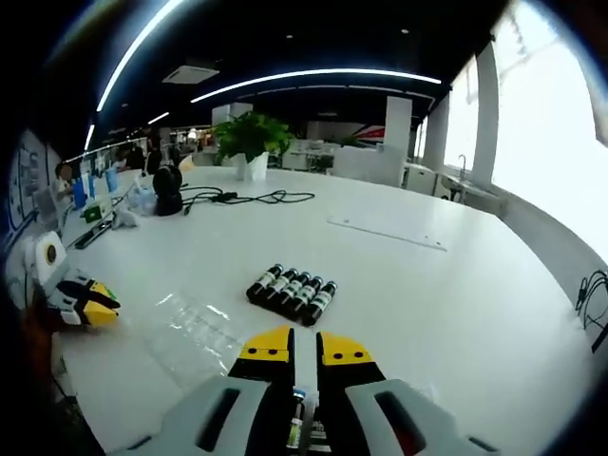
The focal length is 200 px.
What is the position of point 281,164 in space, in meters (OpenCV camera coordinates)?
(-0.750, -1.686, 4.634)

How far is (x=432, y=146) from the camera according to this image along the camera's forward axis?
4253mm

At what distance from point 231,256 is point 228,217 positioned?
0.623 feet

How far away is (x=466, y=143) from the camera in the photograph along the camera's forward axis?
2.32 m

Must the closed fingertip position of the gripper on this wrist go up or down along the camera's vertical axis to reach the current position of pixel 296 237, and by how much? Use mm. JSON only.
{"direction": "up", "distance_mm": 48}

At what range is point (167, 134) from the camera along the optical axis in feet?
14.95

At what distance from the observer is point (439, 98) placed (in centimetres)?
354.5

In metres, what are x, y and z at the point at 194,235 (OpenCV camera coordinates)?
(-0.254, 0.002, 0.378)

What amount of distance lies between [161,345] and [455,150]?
14.121 feet

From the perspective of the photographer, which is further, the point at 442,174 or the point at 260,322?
the point at 442,174

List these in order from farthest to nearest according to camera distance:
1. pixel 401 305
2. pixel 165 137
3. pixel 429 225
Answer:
1. pixel 165 137
2. pixel 429 225
3. pixel 401 305

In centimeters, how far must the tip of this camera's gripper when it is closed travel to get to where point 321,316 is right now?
10.2

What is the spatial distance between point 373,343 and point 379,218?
0.39 metres

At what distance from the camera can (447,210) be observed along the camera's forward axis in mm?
686

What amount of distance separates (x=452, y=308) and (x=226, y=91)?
21.463 feet

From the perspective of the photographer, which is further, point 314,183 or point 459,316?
point 314,183

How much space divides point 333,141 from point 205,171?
16.965 ft

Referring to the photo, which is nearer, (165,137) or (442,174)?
(442,174)

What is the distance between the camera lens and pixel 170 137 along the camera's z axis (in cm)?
463.0

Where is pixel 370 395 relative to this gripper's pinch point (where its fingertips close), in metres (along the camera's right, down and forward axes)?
(0.008, -0.001, -0.078)

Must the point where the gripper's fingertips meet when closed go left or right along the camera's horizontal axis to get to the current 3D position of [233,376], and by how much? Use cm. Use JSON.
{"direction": "left", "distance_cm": 4.2}

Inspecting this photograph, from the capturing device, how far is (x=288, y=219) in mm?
474

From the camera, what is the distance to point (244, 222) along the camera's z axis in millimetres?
449

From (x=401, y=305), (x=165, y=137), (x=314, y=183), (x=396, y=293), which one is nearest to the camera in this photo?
(x=401, y=305)

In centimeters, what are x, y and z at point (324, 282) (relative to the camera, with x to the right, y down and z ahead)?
(1.7, 6.8, 28.0)

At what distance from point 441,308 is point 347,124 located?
6.10 m

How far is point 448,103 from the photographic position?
117.87 inches
